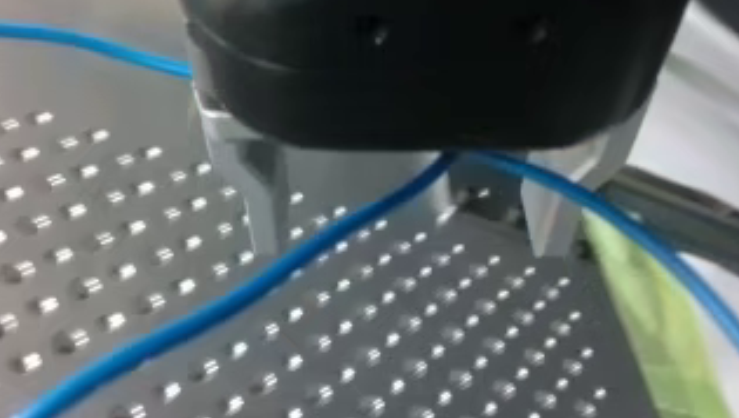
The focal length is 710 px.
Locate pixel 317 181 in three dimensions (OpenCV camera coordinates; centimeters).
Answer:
(-2.3, -1.2, 31.0)

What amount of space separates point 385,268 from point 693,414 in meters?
0.157

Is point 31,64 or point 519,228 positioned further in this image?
point 519,228

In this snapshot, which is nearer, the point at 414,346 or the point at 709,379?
the point at 414,346

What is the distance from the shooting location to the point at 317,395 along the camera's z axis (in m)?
0.239

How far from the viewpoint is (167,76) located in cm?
30.9

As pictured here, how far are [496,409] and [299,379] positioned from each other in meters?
0.081

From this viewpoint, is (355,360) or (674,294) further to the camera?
(674,294)

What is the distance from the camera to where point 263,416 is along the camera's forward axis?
224 millimetres

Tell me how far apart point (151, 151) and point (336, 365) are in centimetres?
10.9

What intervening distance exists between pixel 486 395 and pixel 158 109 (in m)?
0.174

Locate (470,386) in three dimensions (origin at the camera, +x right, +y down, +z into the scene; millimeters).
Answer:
(38, 68, 274)

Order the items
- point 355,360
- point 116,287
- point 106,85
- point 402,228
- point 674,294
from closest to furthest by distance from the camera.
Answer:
point 116,287 < point 355,360 < point 106,85 < point 402,228 < point 674,294

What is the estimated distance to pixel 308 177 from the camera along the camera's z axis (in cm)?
30.9

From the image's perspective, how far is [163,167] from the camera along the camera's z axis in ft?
0.894

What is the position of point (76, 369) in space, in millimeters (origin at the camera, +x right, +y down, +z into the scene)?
(-85, 46, 205)

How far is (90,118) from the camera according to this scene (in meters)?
0.272

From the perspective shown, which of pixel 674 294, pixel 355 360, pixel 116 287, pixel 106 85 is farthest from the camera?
pixel 674 294

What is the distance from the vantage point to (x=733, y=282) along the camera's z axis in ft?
1.393

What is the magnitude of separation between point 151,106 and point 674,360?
0.267 meters

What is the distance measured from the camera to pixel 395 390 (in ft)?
0.848

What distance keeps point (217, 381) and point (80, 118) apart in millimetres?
117

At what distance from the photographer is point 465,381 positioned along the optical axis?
0.908 ft
